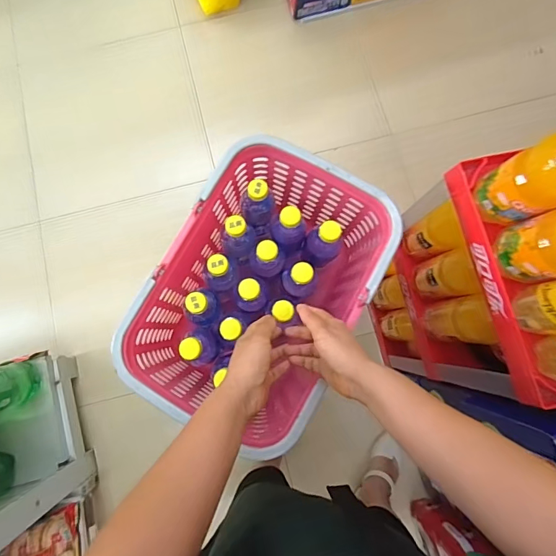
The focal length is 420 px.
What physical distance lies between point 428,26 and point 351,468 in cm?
159.2

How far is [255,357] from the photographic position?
1.536ft

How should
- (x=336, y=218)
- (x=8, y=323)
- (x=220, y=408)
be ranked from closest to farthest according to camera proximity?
(x=220, y=408) → (x=336, y=218) → (x=8, y=323)

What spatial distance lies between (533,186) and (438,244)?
31.4cm

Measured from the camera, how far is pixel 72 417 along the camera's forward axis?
3.760ft

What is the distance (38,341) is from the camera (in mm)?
1368

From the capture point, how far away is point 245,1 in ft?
4.64

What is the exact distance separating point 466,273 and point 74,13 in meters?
1.61

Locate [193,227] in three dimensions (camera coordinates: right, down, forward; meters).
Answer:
(-0.129, -0.078, 0.612)

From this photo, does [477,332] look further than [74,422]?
No

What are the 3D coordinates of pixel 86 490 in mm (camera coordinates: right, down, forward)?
(-512, 556, 1121)

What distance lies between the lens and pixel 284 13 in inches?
55.96

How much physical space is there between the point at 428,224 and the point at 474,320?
195 millimetres

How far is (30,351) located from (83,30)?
1.15 m

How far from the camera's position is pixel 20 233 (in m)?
1.39

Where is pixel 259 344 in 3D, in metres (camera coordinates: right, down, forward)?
(-0.023, 0.073, 0.480)

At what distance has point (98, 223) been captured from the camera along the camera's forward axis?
1.35 metres

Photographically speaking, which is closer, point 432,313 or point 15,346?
point 432,313

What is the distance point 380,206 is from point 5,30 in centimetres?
179.4

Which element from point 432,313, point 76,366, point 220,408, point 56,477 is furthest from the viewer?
point 76,366

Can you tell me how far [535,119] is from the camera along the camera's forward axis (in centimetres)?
158.4

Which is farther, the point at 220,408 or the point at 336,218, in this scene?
the point at 336,218

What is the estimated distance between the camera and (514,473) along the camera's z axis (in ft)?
1.11
